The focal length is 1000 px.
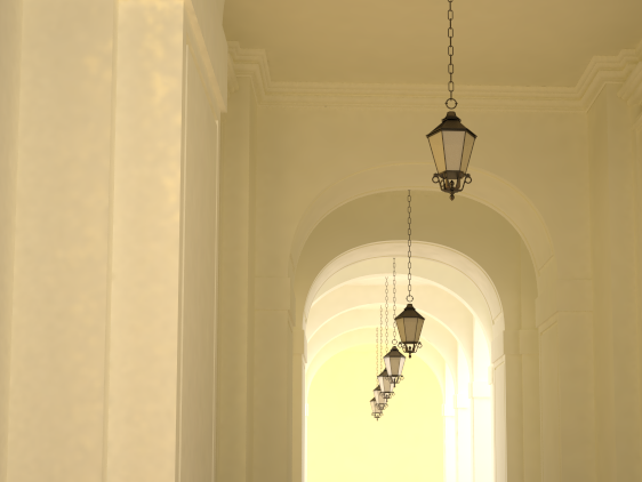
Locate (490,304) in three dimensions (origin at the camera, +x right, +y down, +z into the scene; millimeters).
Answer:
(3195, 1180, 18724)

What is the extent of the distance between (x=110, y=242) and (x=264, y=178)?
29.6 ft

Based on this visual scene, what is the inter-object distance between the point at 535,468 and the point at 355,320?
1415 centimetres

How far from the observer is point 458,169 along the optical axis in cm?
978

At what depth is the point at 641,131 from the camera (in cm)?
1231

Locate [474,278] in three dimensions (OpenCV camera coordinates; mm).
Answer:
(2898, 691, 18828)

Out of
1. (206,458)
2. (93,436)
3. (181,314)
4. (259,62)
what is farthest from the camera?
(259,62)

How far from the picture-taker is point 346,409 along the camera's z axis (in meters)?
39.2

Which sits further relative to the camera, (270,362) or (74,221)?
(270,362)

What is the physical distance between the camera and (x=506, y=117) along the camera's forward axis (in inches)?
543

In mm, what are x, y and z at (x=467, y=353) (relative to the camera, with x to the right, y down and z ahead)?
(3936, 2999, 26574)

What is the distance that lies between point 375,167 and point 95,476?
9.87 m

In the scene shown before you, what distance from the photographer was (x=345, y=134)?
13.8 m

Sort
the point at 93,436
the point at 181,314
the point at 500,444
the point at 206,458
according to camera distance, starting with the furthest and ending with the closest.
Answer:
1. the point at 500,444
2. the point at 206,458
3. the point at 181,314
4. the point at 93,436

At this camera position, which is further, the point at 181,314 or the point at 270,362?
the point at 270,362

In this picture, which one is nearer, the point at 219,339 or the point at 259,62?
the point at 219,339

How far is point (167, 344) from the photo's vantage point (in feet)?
15.0

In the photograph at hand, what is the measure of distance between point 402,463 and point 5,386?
35526 millimetres

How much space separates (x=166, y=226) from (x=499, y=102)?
9.70 meters

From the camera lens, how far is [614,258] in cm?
1226

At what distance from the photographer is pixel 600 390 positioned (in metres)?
12.5

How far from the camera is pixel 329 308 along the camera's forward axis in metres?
27.0

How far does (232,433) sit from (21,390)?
300 inches
